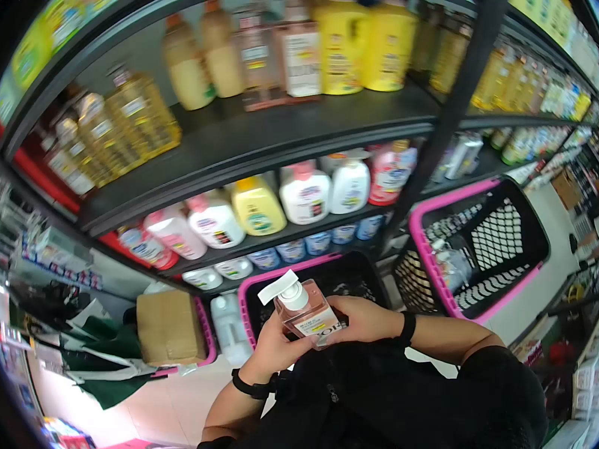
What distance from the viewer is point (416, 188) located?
0.639 m

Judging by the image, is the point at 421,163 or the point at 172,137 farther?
the point at 421,163

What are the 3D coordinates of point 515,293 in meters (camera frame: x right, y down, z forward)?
(0.574, 0.193, 0.394)

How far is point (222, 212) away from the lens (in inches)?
20.51

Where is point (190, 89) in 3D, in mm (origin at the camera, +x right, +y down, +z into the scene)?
(-236, -276, 382)

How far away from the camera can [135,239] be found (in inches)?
18.76

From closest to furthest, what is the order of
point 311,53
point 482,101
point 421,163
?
1. point 311,53
2. point 482,101
3. point 421,163

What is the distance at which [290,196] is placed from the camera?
554mm

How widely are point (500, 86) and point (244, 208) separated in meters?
0.737

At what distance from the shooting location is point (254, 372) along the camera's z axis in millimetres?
322

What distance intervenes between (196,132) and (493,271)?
3.949ft

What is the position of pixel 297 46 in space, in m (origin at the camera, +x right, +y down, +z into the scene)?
(-0.011, -0.287, 0.292)

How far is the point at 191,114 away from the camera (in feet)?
1.521

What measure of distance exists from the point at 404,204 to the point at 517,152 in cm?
63.7

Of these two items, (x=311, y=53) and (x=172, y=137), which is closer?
(x=311, y=53)

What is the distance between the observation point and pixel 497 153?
0.756m

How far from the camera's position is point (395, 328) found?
1.097 feet

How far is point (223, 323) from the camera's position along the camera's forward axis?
0.897 meters

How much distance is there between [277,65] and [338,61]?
112mm

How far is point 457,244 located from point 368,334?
2.771ft

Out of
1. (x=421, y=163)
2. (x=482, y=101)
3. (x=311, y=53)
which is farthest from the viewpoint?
(x=421, y=163)

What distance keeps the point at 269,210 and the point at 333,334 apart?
33.8cm
